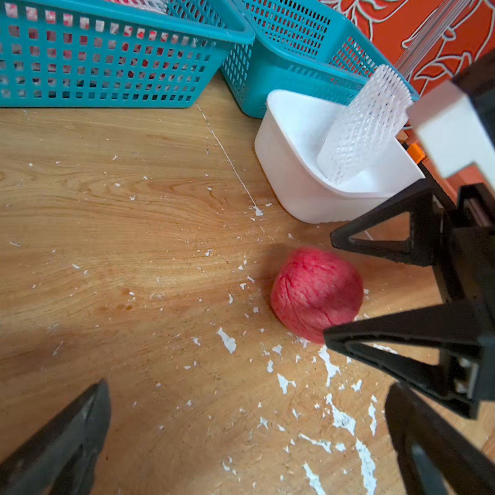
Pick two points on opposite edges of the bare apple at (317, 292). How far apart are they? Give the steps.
Actual span ≈ 7.0 cm
Endpoints: (294, 334), (338, 257)
Span in the image = √((338 − 294)² + (334 − 257)²) = 89 px
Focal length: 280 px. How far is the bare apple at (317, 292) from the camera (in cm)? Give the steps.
Distance = focal length × actual span / span in the image = 280 × 7.0 / 89 = 22.0 cm
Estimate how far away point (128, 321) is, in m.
0.192
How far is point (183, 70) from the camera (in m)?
0.286
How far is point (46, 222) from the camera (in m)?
0.203
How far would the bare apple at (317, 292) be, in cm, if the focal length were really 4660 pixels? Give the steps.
Distance = focal length × actual span / span in the image = 4660 × 7.0 / 89 = 366.5 cm
